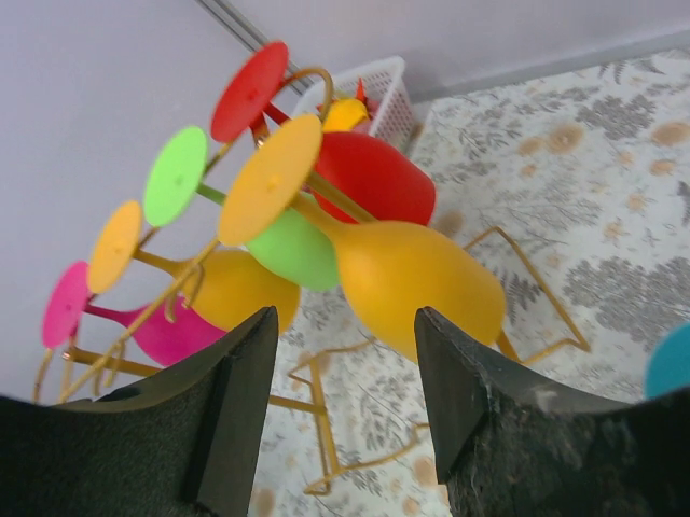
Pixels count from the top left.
Q: I need to know which of the spot at pixel x=258, y=367 and the spot at pixel x=326, y=436 is farther from the camera.
A: the spot at pixel x=326, y=436
Q: distance camera the spot at pixel x=156, y=431
Measure in m.
A: 0.058 m
Q: Depth check: which is nearer the camera, the spot at pixel x=157, y=218 or the spot at pixel x=300, y=377?
A: the spot at pixel x=157, y=218
Q: What distance is the spot at pixel x=657, y=280 from the camera at in m?
A: 0.375 m
Q: From this vantage point, how far off is the spot at pixel x=418, y=404 in m?
A: 0.481 m
